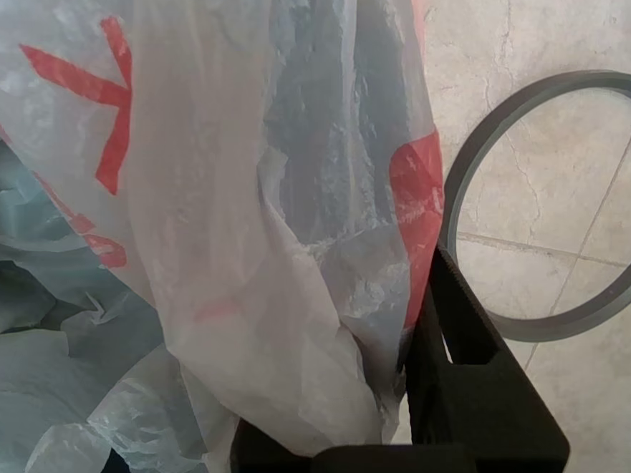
Point (484,37) lies at roughly 33.2 cm from the camera.
Point (622,303) lies at roughly 46.0 cm from the camera.
Point (474,196) lies at roughly 38.8 cm from the camera.
Point (607,253) lies at roughly 44.3 cm from the camera.
Point (618,321) lies at roughly 47.8 cm from the camera.
Point (543,238) lies at roughly 42.0 cm from the camera.
The estimated depth of point (566,361) from the camera is 48.3 cm.
The Euclidean distance from point (474,196) to point (607,253) measures 17.1 cm.
